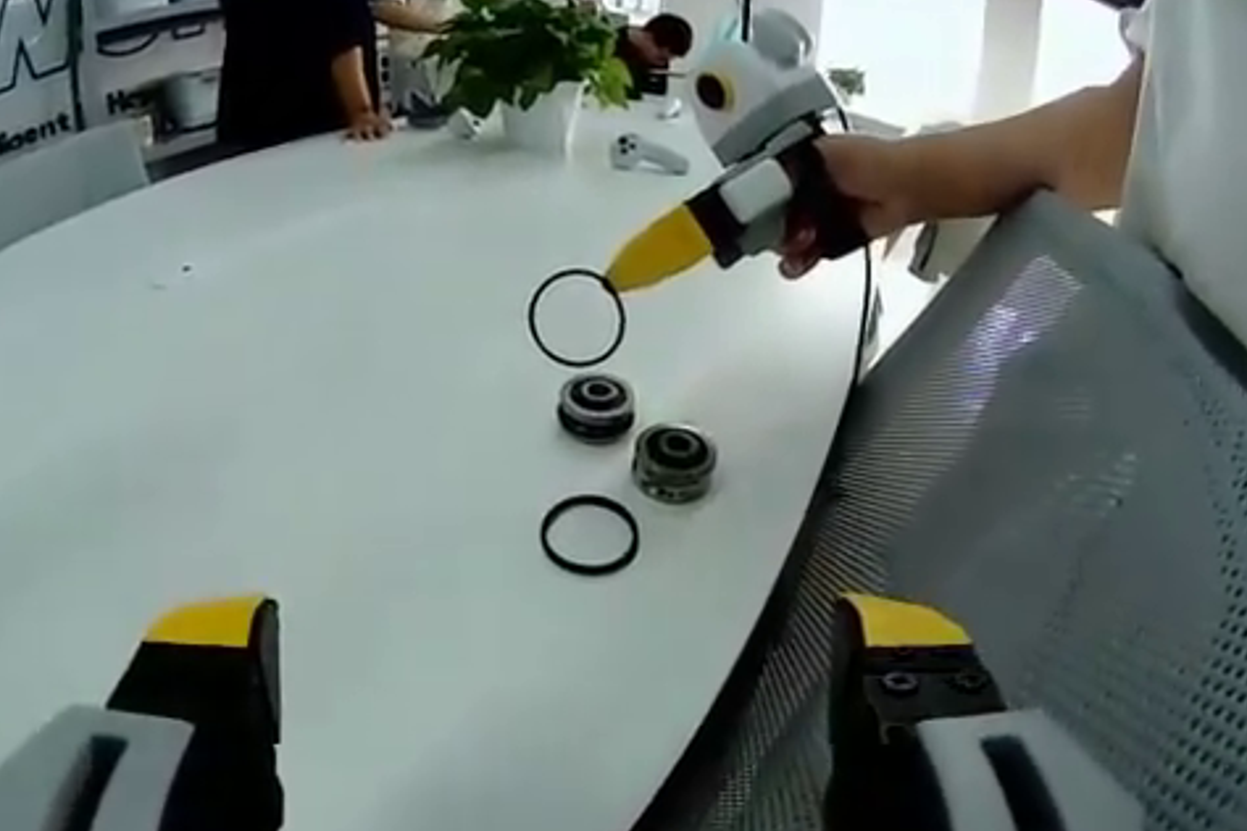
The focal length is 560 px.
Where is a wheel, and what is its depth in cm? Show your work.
Position in the image: (598, 408)
Edges: (559, 408), (635, 408)
Apparent span = 635 - 559 = 76 px
Actual span ≈ 4.1 cm
Distance from the camera = focal length * actual span / apparent span = 560 * 4.1 / 76 = 30.2 cm
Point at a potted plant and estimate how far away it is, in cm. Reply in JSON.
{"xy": [535, 59], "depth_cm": 80.4}
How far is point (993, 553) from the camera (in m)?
0.15
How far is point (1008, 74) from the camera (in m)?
3.45
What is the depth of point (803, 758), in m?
0.14
